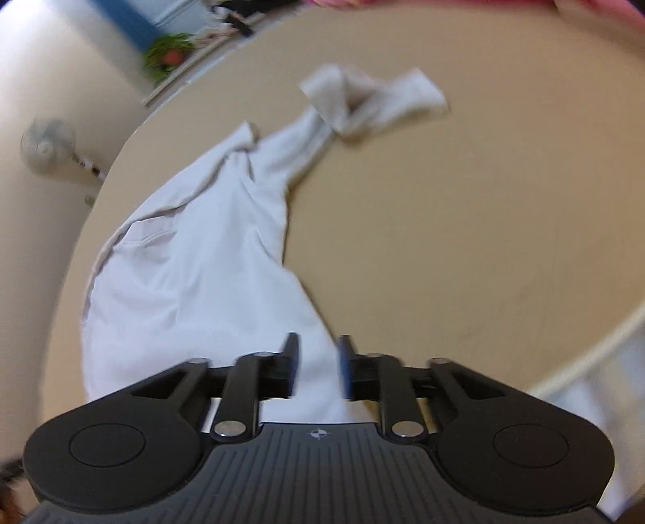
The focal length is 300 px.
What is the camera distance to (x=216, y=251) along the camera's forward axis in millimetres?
313

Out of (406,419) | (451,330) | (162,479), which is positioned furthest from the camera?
(451,330)

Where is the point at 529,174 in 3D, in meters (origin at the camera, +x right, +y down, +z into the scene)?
(0.174, -0.079, 0.199)

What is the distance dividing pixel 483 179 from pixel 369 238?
0.111 meters

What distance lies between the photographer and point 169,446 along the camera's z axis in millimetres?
48

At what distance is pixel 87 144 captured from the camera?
149.1 centimetres

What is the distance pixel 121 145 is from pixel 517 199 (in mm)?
2236

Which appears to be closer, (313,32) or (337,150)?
(337,150)

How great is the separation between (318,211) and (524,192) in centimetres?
18.9

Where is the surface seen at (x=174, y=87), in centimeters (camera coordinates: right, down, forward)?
(-91.9, -114.6, 149.7)

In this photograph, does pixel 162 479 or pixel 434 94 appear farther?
pixel 434 94

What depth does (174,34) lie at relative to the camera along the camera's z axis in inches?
56.99

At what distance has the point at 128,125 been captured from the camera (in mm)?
1560

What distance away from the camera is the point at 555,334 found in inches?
5.70

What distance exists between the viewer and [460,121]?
0.260 metres

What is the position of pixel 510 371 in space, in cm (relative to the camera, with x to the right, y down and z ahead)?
(11.6, 6.3, 15.1)

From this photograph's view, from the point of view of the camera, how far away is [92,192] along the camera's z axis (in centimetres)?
165.3

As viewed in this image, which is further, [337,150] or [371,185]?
[337,150]

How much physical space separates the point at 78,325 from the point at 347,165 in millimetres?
622

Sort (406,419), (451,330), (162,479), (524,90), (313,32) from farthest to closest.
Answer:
1. (313,32)
2. (524,90)
3. (451,330)
4. (406,419)
5. (162,479)

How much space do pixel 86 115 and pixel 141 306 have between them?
1993mm

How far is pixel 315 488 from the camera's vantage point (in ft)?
0.139

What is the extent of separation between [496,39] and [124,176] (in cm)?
103.4
